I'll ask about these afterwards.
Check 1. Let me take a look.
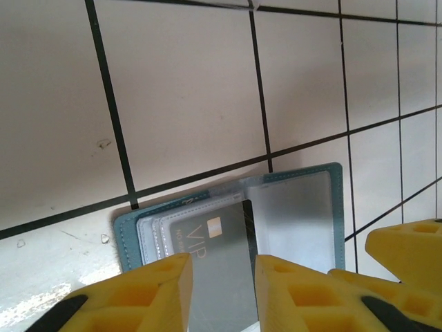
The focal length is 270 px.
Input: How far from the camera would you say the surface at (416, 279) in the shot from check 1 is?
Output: 0.149m.
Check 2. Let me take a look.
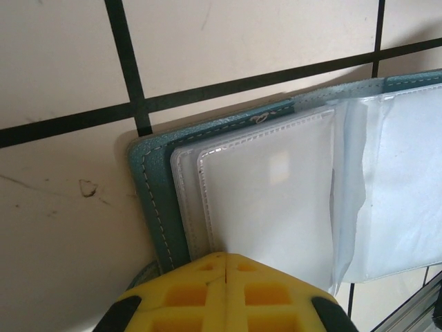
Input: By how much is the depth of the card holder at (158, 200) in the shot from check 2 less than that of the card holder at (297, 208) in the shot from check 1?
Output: 0.111m.
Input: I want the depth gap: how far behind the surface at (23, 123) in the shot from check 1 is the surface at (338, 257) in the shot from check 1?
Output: 0.088m.
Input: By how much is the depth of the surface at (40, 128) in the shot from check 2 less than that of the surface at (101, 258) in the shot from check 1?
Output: 0.077m.
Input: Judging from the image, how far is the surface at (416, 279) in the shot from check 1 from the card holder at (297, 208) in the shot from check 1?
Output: 0.076m.
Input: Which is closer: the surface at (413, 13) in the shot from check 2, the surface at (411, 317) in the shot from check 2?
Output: The surface at (413, 13) in the shot from check 2.
